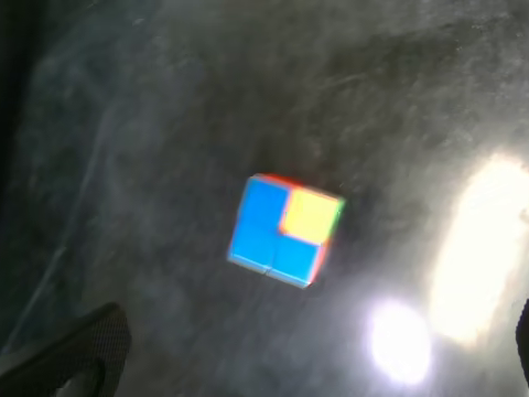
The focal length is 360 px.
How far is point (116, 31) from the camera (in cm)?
27.2
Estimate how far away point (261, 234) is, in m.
0.21
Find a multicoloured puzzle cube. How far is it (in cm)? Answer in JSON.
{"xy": [287, 218], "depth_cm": 20.6}
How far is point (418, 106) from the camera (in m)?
0.23
